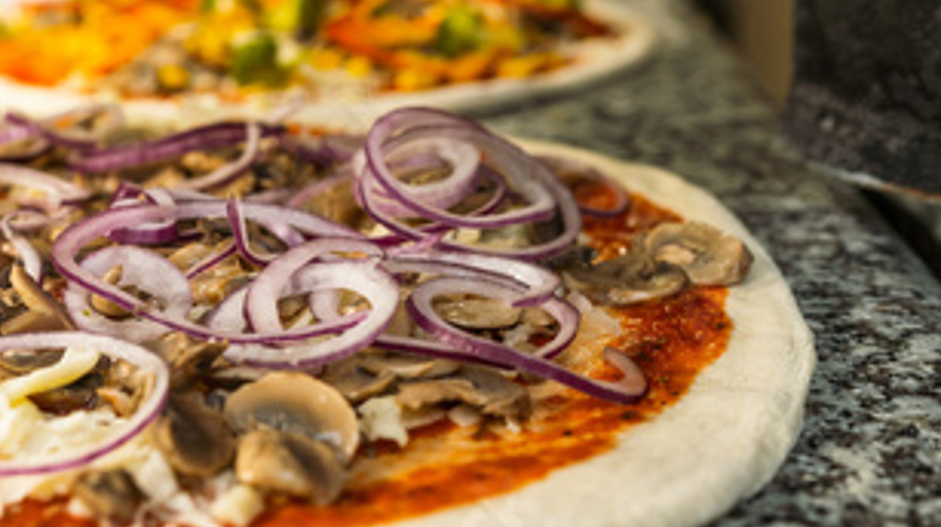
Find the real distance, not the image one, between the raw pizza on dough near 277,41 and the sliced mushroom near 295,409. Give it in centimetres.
36.7 centimetres
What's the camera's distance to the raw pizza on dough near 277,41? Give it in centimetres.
84.3 centimetres
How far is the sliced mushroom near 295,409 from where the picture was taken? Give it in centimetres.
49.6 centimetres
